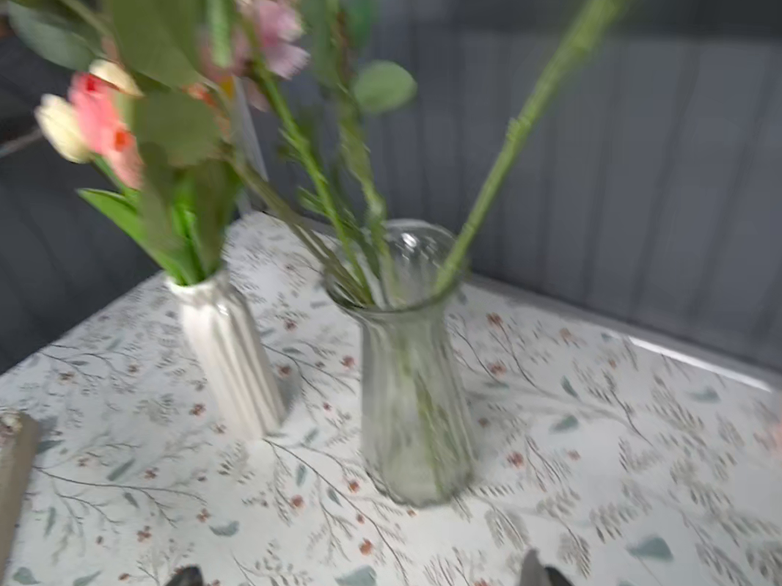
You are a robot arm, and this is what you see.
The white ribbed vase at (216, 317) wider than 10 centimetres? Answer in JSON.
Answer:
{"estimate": false}
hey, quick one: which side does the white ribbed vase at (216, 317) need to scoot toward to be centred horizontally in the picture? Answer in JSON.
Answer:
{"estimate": "right"}
